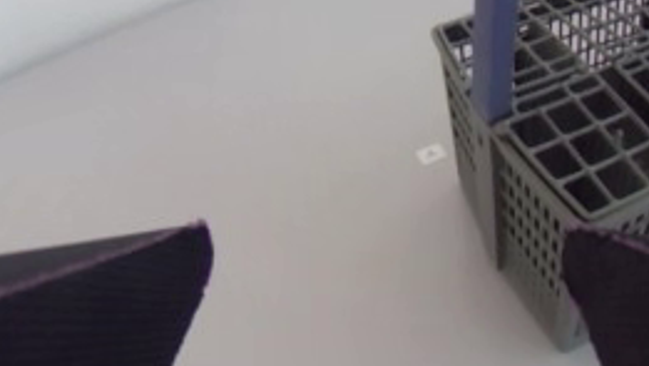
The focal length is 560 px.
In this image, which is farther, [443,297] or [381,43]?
[381,43]

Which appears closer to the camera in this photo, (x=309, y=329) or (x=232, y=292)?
(x=309, y=329)

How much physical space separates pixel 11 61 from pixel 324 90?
462 millimetres

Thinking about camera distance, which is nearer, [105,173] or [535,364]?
[535,364]

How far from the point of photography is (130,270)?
80mm

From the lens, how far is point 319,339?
31.5cm

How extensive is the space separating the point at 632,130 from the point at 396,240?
0.568 feet

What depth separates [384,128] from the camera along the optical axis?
0.418 meters

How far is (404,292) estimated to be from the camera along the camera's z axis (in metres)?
0.321

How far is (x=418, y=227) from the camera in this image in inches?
13.74

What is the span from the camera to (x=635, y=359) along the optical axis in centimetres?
7.8

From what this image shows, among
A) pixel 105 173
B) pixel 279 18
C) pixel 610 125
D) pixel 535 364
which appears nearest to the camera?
pixel 610 125

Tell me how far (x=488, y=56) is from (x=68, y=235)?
360mm

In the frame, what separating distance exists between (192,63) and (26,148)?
0.646ft

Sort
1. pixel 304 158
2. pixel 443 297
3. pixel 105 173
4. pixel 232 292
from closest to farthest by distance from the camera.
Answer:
1. pixel 443 297
2. pixel 232 292
3. pixel 304 158
4. pixel 105 173

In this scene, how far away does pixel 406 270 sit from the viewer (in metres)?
0.332

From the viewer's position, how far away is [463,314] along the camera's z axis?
0.302 meters

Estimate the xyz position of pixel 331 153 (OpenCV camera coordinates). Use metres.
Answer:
(0.005, -0.022, 0.413)

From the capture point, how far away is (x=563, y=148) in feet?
0.672

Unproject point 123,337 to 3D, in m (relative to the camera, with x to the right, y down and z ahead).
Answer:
(-0.030, 0.023, 0.078)

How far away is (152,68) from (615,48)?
0.459 meters

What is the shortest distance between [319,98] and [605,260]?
0.384 m

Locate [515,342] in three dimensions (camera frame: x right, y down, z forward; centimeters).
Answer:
(9.9, 8.8, 28.2)
